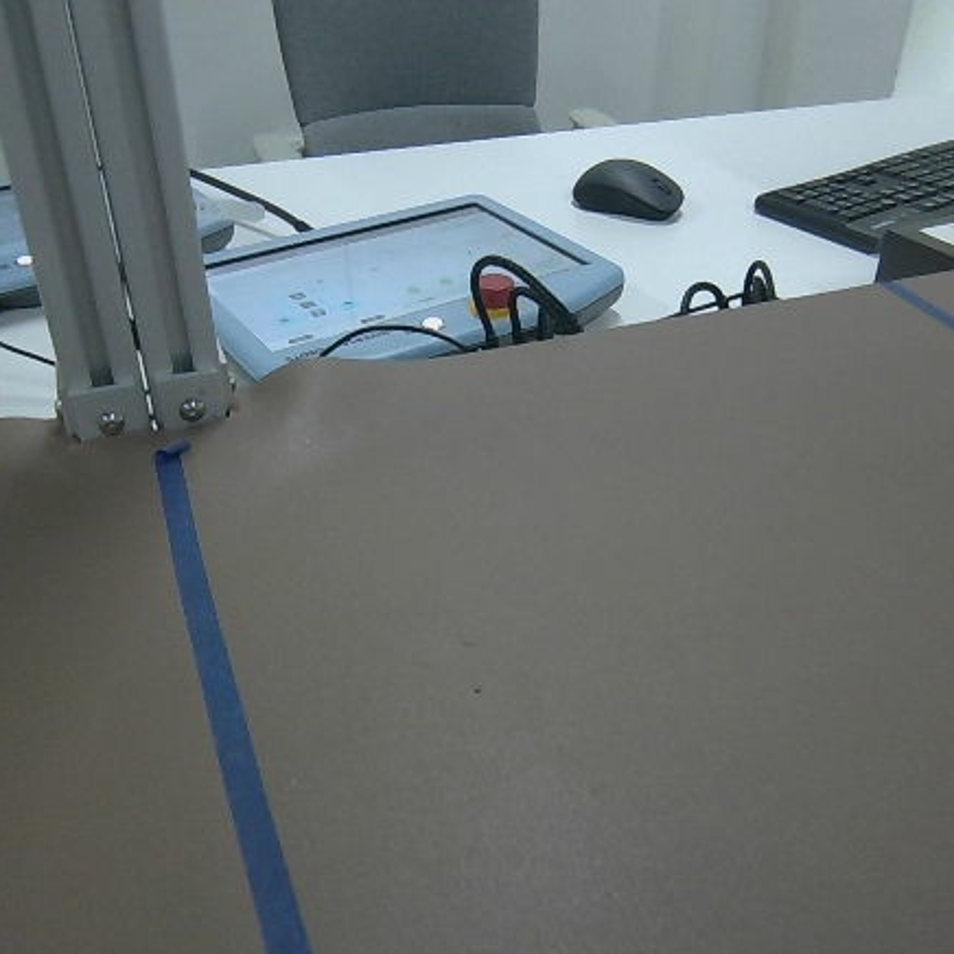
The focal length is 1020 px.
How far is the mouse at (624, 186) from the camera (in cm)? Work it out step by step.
Real size ~ 9.5 cm
Opposite edges: (579, 180), (681, 195)
Size in the image = sqrt((681 - 579)**2 + (195 - 180)**2) = 103 px
Depth = focal length * real size / size in the image = 1020 * 9.5 / 103 = 94.1 cm
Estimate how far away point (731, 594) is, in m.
0.350
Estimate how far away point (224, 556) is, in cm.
36.4
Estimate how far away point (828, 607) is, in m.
0.344
